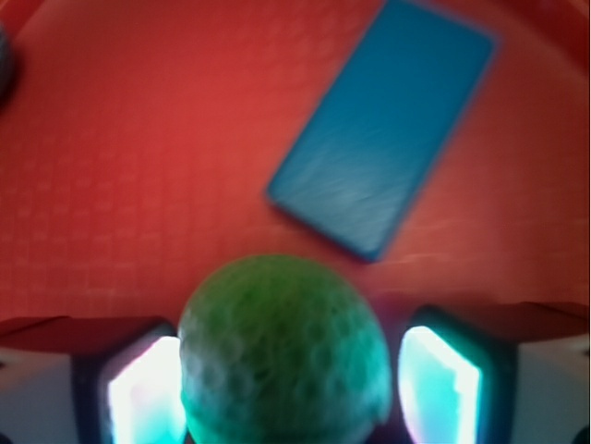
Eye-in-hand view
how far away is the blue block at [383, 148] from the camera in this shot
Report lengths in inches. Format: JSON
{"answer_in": 3.3}
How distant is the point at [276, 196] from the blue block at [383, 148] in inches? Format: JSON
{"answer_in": 1.3}
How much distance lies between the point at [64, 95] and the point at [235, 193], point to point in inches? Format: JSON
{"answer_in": 2.9}
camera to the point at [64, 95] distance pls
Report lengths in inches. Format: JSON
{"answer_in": 4.1}
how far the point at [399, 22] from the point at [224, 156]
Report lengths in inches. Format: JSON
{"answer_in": 2.6}
